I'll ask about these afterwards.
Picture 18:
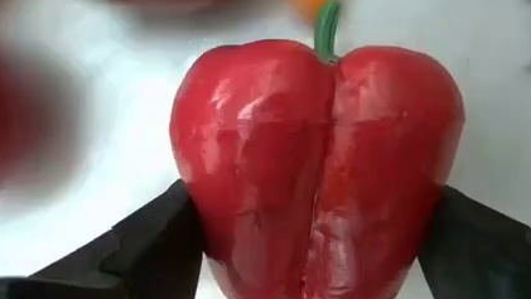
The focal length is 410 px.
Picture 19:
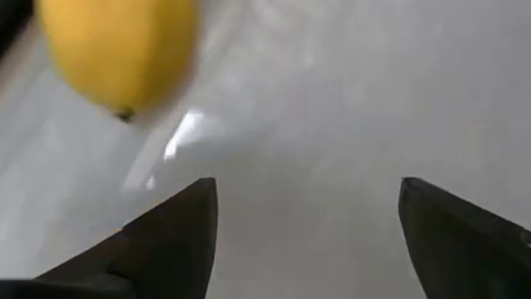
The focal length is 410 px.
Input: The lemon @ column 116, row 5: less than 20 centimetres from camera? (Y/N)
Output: Y
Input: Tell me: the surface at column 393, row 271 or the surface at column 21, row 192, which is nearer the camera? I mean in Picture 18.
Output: The surface at column 393, row 271
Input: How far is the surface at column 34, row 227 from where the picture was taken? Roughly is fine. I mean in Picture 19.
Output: Around 15 centimetres
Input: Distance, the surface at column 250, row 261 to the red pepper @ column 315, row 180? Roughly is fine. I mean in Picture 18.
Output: Around 2 centimetres
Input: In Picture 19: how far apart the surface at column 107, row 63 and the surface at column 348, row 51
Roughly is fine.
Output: Around 10 centimetres
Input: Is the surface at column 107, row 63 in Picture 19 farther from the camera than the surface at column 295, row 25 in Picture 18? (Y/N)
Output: N
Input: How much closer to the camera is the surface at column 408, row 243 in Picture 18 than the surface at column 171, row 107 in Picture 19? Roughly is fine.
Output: 8 centimetres
